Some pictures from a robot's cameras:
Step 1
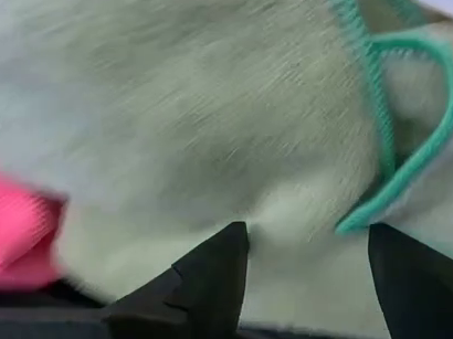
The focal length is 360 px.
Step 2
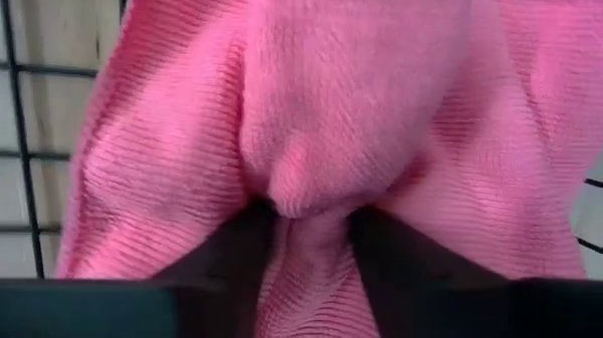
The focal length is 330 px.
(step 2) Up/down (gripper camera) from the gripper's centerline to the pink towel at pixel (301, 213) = up
